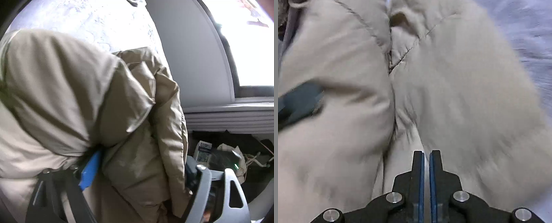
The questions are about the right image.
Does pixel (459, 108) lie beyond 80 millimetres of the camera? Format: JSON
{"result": true}
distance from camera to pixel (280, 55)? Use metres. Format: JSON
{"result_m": 0.849}
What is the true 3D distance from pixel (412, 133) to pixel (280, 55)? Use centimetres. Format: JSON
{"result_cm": 101.2}
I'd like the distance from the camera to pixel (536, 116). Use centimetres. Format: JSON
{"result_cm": 13.1}
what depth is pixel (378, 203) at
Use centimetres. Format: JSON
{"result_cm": 7.2}
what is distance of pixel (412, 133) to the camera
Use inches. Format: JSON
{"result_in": 7.4}
